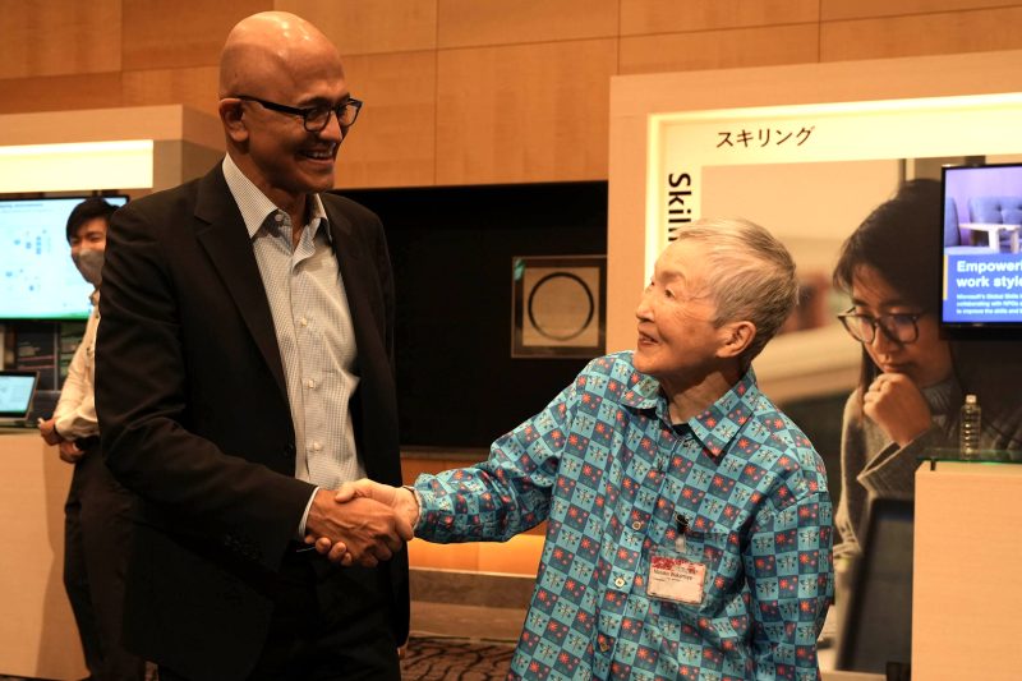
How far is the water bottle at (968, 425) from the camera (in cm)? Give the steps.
Edge pixels: (970, 394), (970, 457)
Real span: about 23.5 cm
Span in pixels = 457 - 394 = 63 px
Focal length: about 1160 px
Distance from the camera = focal length * real span / span in pixels = 1160 * 23.5 / 63 = 432.7 cm
